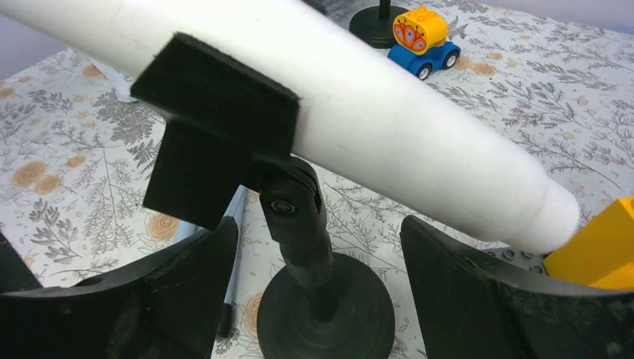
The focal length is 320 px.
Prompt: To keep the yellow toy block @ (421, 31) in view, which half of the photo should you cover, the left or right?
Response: left

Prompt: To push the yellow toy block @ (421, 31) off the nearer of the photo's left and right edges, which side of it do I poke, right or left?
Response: left

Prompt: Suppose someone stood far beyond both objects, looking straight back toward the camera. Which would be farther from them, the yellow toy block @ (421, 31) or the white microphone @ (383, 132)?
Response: the white microphone

